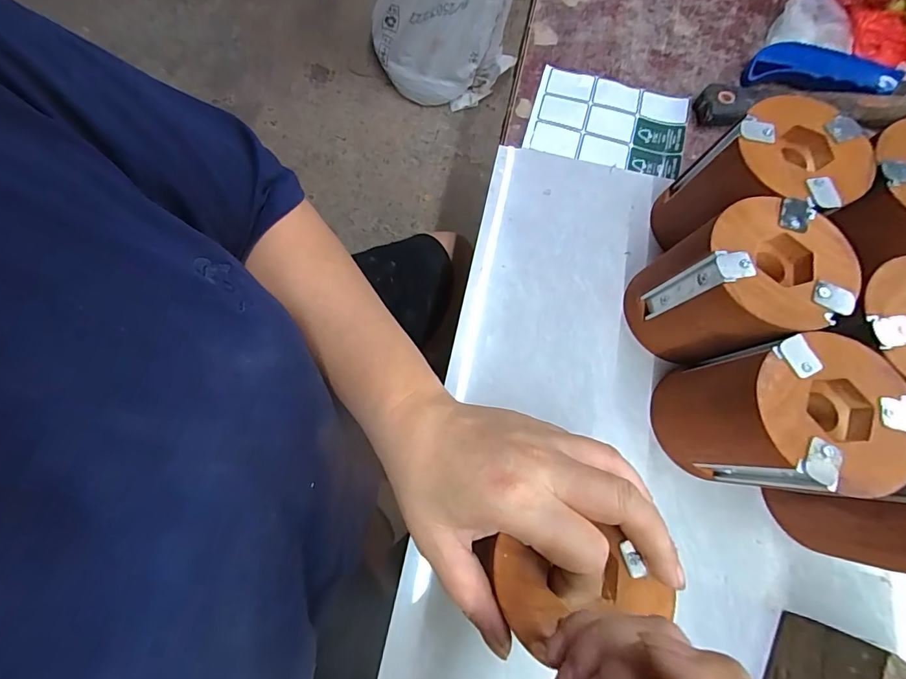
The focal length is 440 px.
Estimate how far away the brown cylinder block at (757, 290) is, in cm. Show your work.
Endpoints: (623, 311), (852, 248)
True size ~ 15.4 cm
Apparent size = sqrt((852 - 623)**2 + (311 - 248)**2) = 238 px
Distance from the camera = focal length * true size / apparent size = 440 * 15.4 / 238 = 28.5 cm
